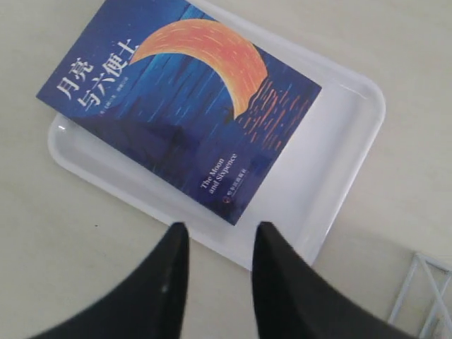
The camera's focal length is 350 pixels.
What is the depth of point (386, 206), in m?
0.30
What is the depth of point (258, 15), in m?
0.33
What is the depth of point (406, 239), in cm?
30.1
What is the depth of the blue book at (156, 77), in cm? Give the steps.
Real span ≈ 20.1 cm
Edge pixels: (84, 30), (277, 156)
Span in pixels = √((277 - 84)² + (156 - 30)²) = 230 px
Depth = focal length × real span / span in pixels = 350 × 20.1 / 230 = 30.6 cm
